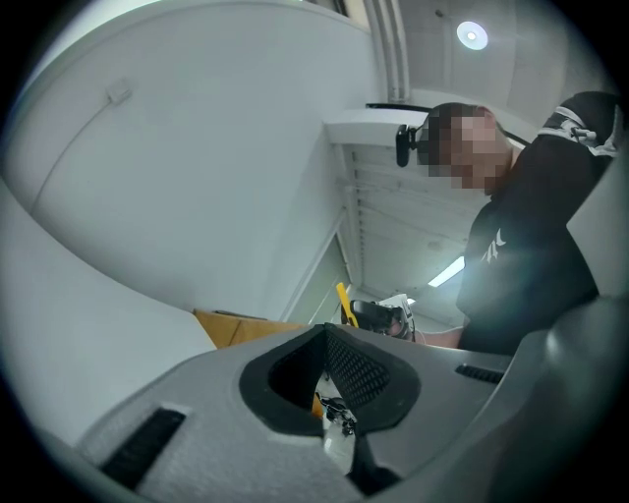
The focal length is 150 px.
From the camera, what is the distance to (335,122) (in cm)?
101.3

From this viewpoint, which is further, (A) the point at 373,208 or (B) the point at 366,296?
(B) the point at 366,296

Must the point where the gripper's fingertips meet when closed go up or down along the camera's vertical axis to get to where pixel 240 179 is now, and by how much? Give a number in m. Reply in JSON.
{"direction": "up", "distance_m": 0.453}

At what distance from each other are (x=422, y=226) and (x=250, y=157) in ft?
6.978

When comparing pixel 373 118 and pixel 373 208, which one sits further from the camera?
pixel 373 208

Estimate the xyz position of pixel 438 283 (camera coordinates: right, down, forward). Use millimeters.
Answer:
(2172, 574, 2168)

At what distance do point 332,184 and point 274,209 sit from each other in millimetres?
872

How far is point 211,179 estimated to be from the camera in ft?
1.943

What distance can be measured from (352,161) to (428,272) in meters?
2.569

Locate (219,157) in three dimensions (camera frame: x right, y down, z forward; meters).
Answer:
(-0.474, -0.459, 0.579)

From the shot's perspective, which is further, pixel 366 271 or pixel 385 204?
pixel 366 271

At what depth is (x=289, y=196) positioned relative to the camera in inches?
43.47

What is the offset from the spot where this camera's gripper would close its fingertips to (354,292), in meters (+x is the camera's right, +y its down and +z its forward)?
(1.478, 1.567, 5.511)

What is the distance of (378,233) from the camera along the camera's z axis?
97.24 inches

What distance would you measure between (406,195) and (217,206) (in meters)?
1.854

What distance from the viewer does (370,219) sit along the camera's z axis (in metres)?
2.297

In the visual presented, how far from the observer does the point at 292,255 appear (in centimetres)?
142.9

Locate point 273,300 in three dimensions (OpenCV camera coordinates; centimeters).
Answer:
(-41.9, 48.1, 138.2)

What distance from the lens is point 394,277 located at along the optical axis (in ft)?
11.733

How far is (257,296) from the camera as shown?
1162mm

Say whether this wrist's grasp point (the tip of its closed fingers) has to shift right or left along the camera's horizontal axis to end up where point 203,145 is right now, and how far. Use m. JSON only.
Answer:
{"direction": "left", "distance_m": 0.520}

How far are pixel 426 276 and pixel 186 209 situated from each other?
3.714 meters

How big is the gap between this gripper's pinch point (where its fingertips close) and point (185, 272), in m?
0.853

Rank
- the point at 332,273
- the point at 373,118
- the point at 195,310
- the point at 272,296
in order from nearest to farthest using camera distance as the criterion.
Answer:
the point at 195,310, the point at 373,118, the point at 272,296, the point at 332,273

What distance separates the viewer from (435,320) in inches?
172.36

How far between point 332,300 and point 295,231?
129.28 inches

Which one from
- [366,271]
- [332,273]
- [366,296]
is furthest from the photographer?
[366,296]
